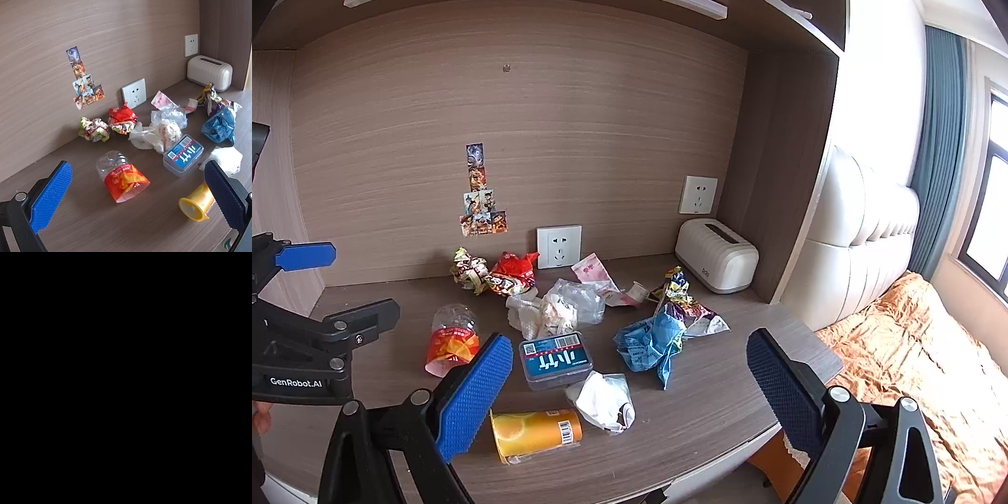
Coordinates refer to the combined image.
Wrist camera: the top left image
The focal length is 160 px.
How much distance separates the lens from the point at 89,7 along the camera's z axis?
0.963 feet

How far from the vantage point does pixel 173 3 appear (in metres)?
0.401

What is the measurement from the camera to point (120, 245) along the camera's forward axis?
233mm

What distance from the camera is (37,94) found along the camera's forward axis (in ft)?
1.106

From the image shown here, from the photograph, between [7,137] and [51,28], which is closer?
[51,28]

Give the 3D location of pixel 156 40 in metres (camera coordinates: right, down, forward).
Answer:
(0.090, -0.264, 0.448)

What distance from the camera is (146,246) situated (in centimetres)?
22.6

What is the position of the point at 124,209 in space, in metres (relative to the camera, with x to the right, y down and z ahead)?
(-0.005, 0.162, 0.289)

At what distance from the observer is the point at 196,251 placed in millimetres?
197

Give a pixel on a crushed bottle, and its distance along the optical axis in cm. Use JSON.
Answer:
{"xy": [121, 177], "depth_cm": 29.5}

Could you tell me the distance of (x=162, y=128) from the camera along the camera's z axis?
0.357 meters

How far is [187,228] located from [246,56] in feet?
1.883

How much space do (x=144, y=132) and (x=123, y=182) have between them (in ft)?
0.470

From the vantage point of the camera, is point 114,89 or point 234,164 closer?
point 234,164

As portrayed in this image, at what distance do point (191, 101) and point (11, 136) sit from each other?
0.503m

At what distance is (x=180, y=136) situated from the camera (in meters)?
0.356

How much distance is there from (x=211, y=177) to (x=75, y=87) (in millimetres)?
370

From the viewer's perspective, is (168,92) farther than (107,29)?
Yes
